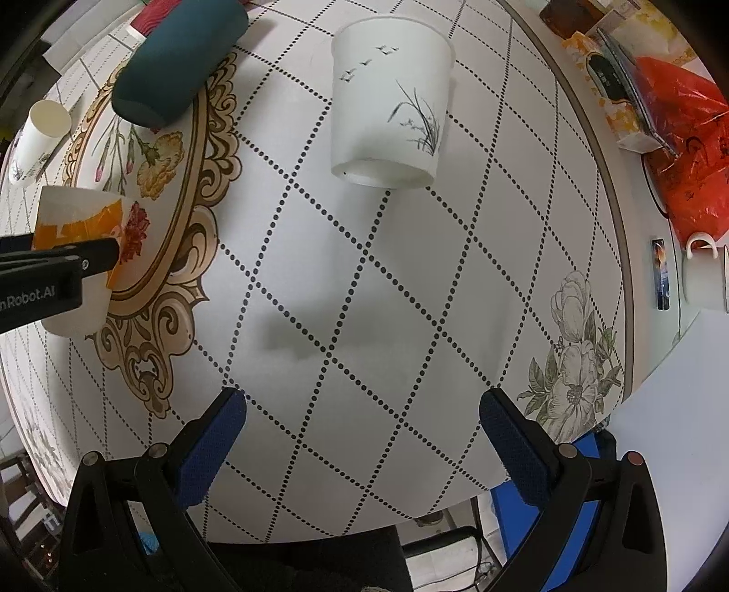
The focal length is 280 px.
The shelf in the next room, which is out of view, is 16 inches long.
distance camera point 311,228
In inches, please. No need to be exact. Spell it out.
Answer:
Six inches
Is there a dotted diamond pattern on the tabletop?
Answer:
Yes, there is.
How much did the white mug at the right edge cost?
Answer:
The photo can't tell us that.
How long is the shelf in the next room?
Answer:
16 inches.
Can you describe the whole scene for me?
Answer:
A round table with a white surface is seen from above, patterned with crossing dotted lines, flowers and an ornate brown scroll border. Several pale cups stand or lie toward the top and left, and black gripper parts reach in from the left and bottom edges. Beyond the table on the right there is a clutter of items, including something bright red and a white mug.
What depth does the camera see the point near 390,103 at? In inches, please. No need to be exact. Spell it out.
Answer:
Four inches
